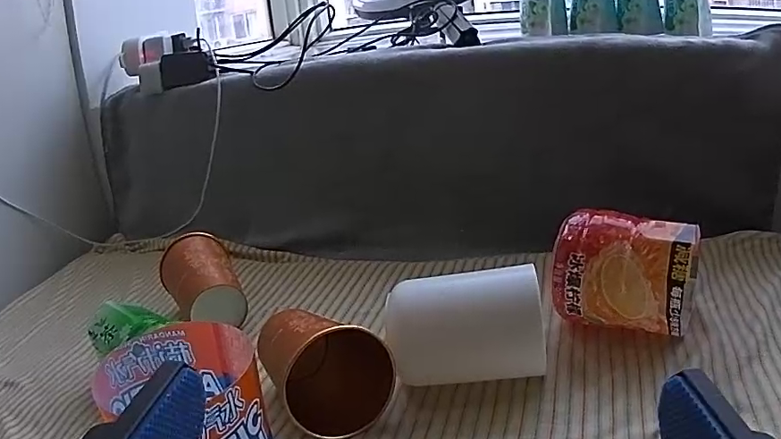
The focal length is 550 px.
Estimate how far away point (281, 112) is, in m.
0.565
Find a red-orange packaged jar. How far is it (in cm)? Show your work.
Pixel: (620, 267)
Edge pixels: (615, 326), (631, 215)
Size in the image = √((631 - 615)² + (326 - 215)²) = 112 px
Actual size ≈ 7.4 cm
Distance = focal length · actual size / size in the image = 550 · 7.4 / 112 = 36.3 cm
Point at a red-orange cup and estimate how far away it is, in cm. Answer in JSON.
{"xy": [198, 275], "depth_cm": 41.8}
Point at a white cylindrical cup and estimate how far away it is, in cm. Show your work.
Pixel: (451, 328)
Edge pixels: (385, 336), (544, 318)
Size in the image = √((544 - 385)² + (336 - 318)²) = 160 px
Actual size ≈ 9.3 cm
Distance = focal length · actual size / size in the image = 550 · 9.3 / 160 = 32.0 cm
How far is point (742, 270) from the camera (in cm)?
40.7
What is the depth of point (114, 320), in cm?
35.4
